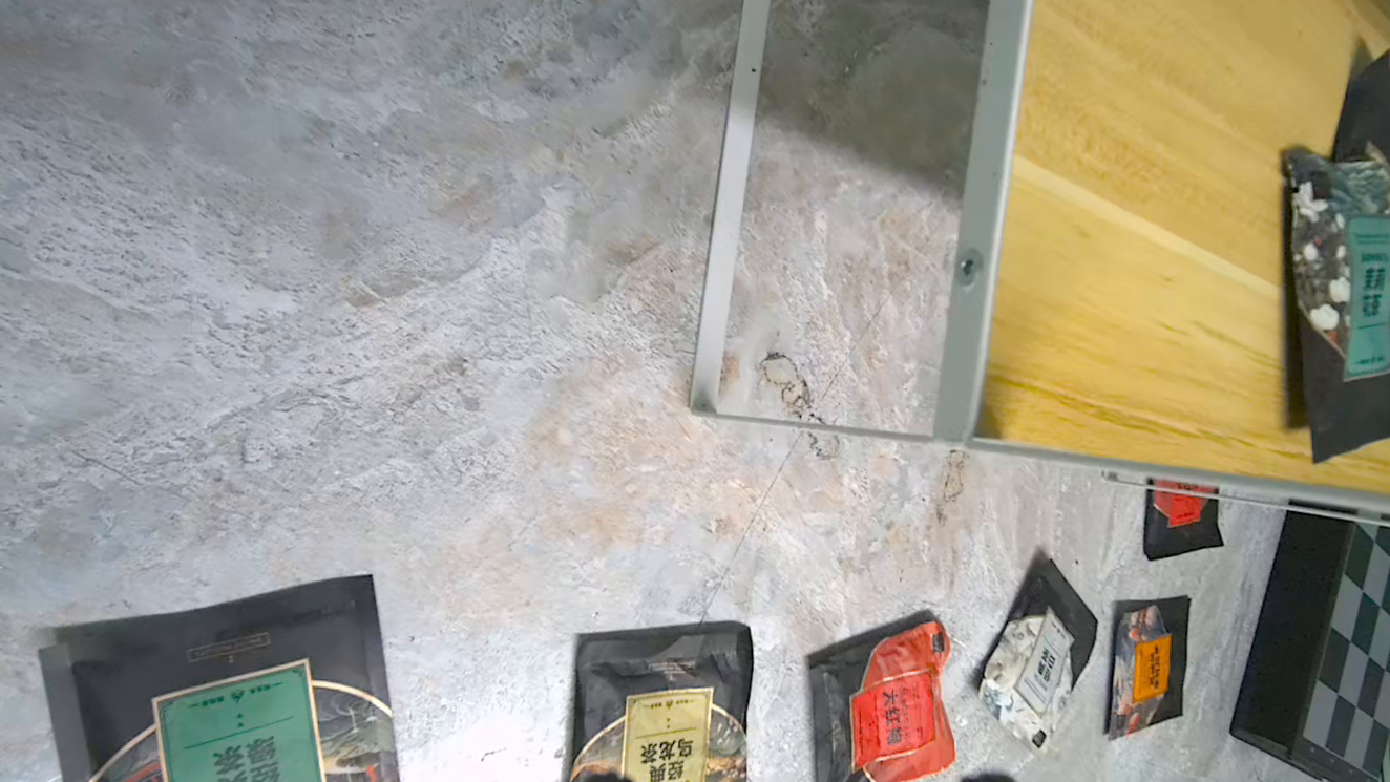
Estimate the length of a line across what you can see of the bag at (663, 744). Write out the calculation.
Real span ≈ 7.6 cm
Edge pixels: (570, 740), (746, 748)
Span in pixels = sqrt((746 - 570)^2 + (748 - 740)^2) = 176 px
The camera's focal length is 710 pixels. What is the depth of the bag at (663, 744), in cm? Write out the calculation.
Depth = focal length * real span / span in pixels = 710 * 7.6 / 176 = 30.7 cm
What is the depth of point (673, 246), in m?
0.285
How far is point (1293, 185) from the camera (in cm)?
21.5
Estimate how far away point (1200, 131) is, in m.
0.192
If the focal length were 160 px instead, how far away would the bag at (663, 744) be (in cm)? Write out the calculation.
Depth = focal length * real span / span in pixels = 160 * 7.6 / 176 = 6.9 cm
